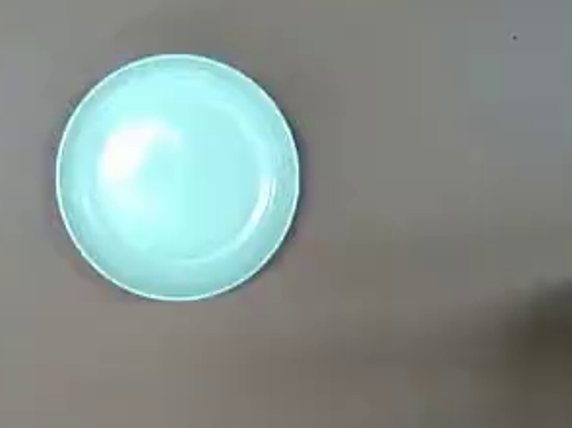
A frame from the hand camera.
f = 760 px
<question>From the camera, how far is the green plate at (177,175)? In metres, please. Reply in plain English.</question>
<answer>Looking through the camera, the green plate at (177,175) is about 0.637 m away.</answer>
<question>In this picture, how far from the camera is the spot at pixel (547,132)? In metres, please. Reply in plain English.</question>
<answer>The z-distance from the camera to the spot at pixel (547,132) is 0.681 m.</answer>
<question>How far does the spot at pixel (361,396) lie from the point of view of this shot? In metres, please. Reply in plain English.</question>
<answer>The distance from the camera to the spot at pixel (361,396) is 0.671 m.</answer>
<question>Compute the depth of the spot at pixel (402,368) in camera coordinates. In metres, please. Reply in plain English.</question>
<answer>The camera depth at the spot at pixel (402,368) is 0.674 m.</answer>
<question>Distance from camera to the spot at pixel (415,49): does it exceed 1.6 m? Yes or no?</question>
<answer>No</answer>
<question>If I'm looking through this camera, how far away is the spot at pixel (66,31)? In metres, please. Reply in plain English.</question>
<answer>From the lens, the spot at pixel (66,31) is about 0.630 m away.</answer>
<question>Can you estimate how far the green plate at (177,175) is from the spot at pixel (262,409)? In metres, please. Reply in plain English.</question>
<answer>As the crow flies, the spot at pixel (262,409) to the green plate at (177,175) is 0.220 m.</answer>
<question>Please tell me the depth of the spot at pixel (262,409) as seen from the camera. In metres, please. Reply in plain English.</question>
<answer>The image puts the spot at pixel (262,409) at a depth of 0.661 m.</answer>
